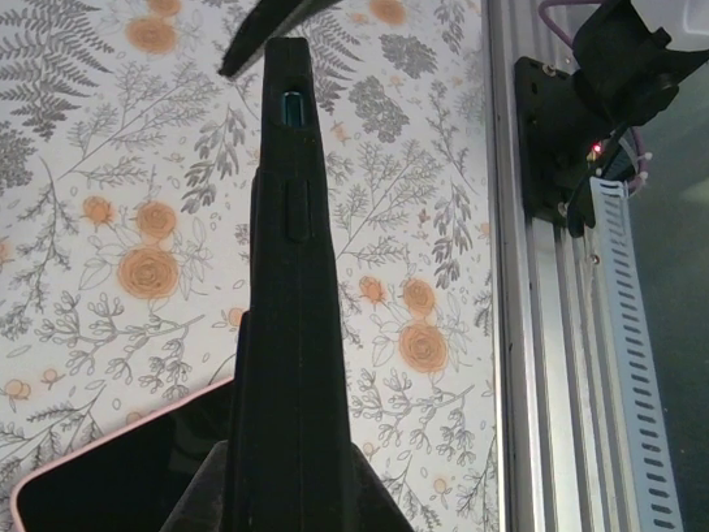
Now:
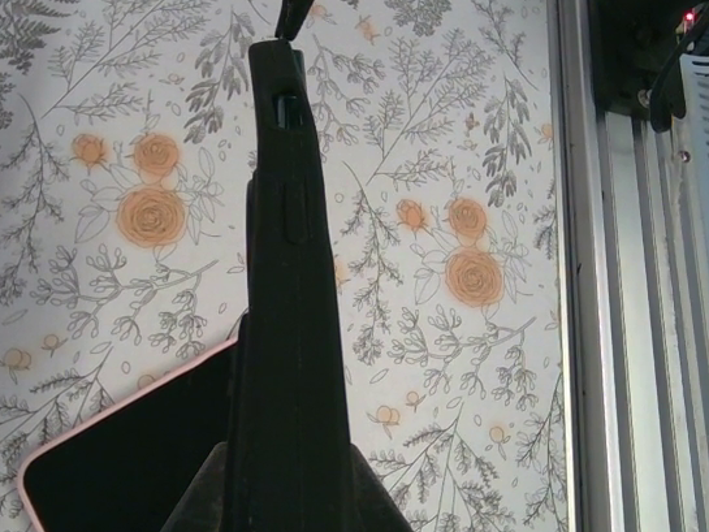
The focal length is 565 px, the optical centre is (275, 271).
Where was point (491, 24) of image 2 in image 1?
[441, 138]
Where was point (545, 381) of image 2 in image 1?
[482, 441]
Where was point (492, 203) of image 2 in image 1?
[439, 285]
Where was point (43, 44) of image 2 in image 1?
[65, 118]
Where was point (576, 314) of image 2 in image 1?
[508, 384]
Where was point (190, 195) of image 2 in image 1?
[183, 257]
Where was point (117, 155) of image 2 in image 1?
[122, 217]
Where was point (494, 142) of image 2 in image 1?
[442, 234]
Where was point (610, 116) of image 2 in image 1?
[536, 221]
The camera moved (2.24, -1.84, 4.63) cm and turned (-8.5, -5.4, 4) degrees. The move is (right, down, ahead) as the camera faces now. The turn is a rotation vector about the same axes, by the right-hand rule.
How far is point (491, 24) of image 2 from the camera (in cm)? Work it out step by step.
In image 1: (441, 138)
Lens distortion: small
Corrected for the turn = (441, 138) rotated by (8.5, 5.4, -4) degrees = (497, 25)
Disparity in x = 497 − 491 = 6 px, too small to triangulate
Depth ≈ 42.6 cm
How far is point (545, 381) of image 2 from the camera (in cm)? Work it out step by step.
In image 1: (482, 441)
Lens distortion: small
Corrected for the turn = (482, 441) rotated by (8.5, 5.4, -4) degrees = (546, 341)
Disparity in y = 341 − 381 = -40 px
Pixels from centre = 341 − 271 = 70 px
Depth = (focal length × move down − pixels from centre × move ahead) / disparity = (565 × (-1.84) − 70 × 4.63) / (-40) = (-1039.6 − 324.1) / (-40) = -1363.7 / (-40) = 34.1 cm
